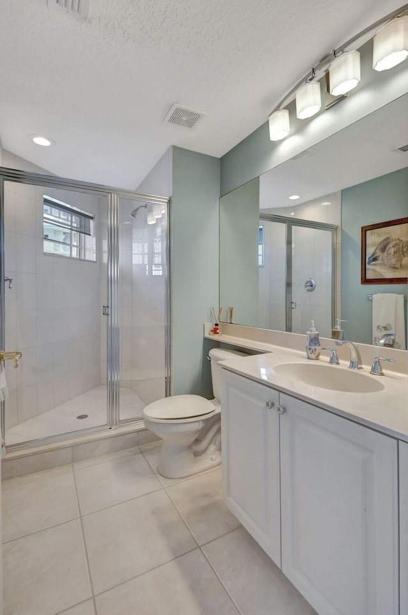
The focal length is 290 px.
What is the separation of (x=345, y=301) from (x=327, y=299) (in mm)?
122

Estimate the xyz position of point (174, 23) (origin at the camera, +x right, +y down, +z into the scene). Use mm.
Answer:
(-129, -1260, 1264)

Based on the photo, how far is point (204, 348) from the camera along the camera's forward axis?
2.50 meters

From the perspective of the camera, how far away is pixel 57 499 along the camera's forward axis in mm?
1661

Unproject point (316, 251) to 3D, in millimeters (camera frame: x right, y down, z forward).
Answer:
(672, -335, 1702)

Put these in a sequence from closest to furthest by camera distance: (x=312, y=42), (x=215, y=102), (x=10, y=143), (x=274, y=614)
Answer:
1. (x=274, y=614)
2. (x=312, y=42)
3. (x=215, y=102)
4. (x=10, y=143)

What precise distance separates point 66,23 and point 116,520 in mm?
2398

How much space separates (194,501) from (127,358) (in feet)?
3.94

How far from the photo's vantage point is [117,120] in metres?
1.94

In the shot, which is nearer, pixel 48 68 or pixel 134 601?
pixel 134 601

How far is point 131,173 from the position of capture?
2.87m

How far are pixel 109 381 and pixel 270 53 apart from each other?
7.66 ft

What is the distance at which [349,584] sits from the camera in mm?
833

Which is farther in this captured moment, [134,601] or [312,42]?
[312,42]

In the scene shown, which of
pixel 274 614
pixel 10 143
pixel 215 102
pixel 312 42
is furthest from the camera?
pixel 10 143

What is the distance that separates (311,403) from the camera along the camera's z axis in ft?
3.12

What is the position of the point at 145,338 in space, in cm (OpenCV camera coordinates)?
(-54, 28, 260)

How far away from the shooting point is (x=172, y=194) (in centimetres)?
232

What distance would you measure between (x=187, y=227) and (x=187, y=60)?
1.10m

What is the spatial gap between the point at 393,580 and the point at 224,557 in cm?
80

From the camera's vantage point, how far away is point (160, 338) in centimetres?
247

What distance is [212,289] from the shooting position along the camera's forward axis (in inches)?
99.0

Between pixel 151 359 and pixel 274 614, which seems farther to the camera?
pixel 151 359
